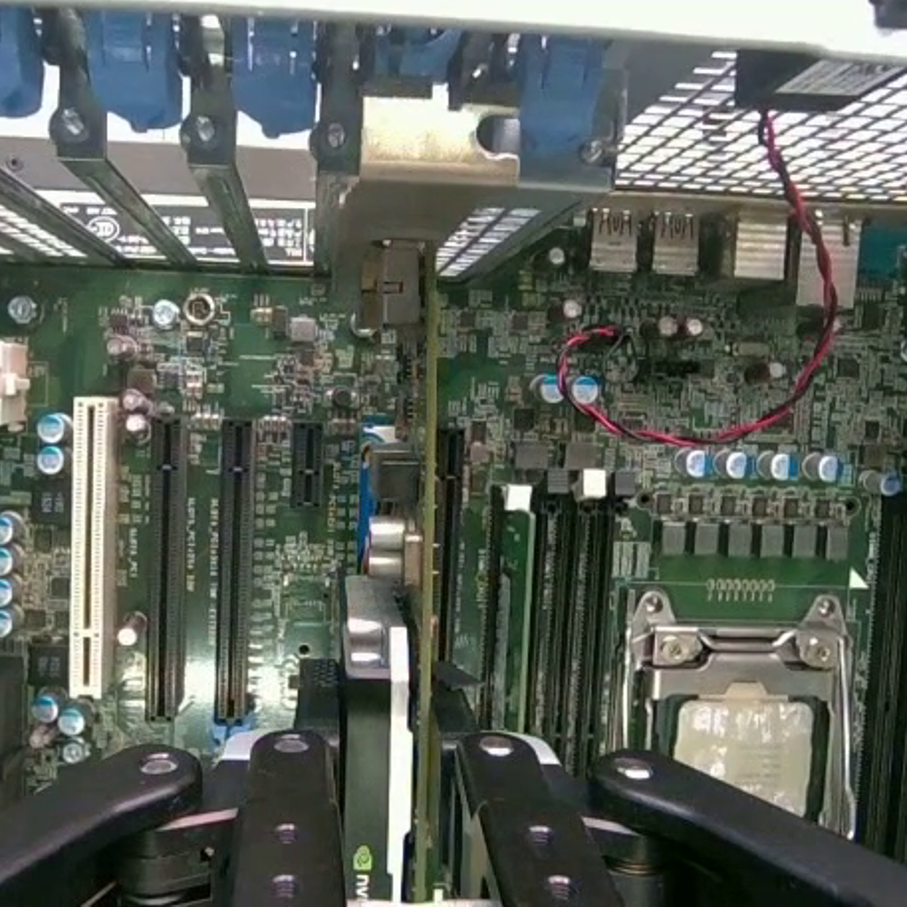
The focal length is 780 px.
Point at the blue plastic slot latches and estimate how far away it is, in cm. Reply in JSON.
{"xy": [139, 54], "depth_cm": 10.7}
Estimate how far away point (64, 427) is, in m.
0.224
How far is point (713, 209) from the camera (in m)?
0.205
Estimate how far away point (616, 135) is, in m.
0.124
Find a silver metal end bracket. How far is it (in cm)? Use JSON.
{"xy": [425, 143], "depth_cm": 12.1}
